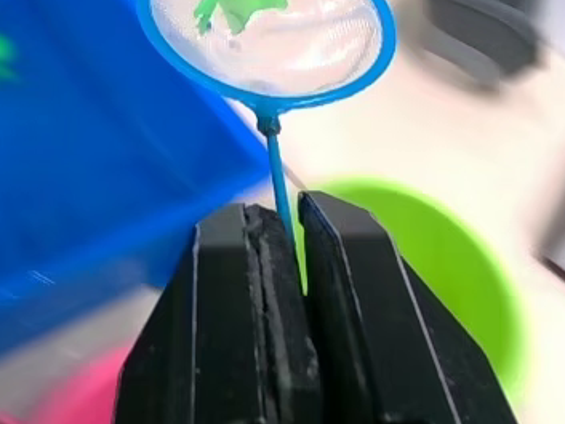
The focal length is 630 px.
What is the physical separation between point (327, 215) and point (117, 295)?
0.741 ft

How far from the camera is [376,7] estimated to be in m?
0.18

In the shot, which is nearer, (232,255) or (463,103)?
(232,255)

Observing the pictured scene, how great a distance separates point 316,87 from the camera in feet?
0.53

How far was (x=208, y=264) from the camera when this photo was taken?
0.235 feet

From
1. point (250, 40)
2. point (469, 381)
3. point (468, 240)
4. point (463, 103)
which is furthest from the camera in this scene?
point (463, 103)

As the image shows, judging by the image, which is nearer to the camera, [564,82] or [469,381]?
[469,381]

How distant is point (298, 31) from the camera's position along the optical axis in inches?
6.64

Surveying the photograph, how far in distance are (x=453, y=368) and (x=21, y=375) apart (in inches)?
9.49

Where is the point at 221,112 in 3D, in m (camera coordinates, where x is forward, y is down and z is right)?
(0.297, -0.048, -0.030)

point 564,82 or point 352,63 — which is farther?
point 564,82

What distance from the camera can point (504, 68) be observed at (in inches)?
20.03

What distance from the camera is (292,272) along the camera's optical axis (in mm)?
74

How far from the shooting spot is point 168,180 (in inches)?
12.99

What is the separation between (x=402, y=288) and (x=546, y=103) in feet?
1.73

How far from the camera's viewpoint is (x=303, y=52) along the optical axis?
0.542ft

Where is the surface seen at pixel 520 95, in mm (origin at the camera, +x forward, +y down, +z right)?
(537, -99, 201)

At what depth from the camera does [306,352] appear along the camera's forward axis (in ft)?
0.21

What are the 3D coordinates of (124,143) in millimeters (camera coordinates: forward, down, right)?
(335, -37, -86)

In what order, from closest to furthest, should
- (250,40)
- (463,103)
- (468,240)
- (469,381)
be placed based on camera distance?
(469,381) < (250,40) < (468,240) < (463,103)

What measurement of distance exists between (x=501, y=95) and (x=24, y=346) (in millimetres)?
421

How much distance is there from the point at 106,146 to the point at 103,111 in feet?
0.08
